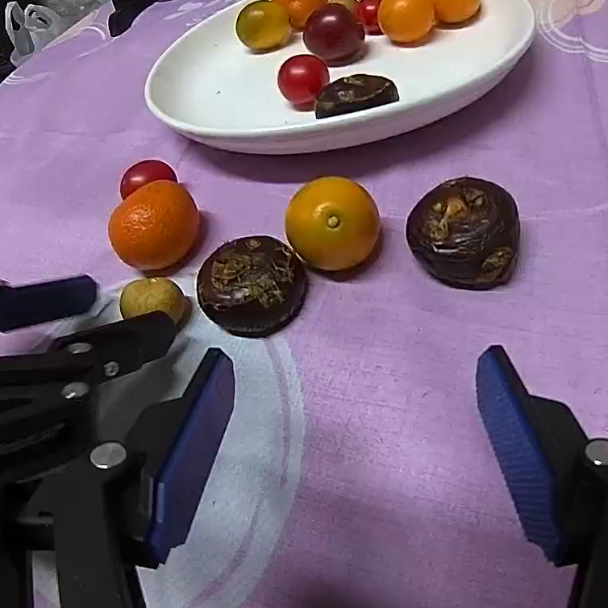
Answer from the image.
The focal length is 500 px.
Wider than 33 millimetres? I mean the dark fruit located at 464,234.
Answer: Yes
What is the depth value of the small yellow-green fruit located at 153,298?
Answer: 186 millimetres
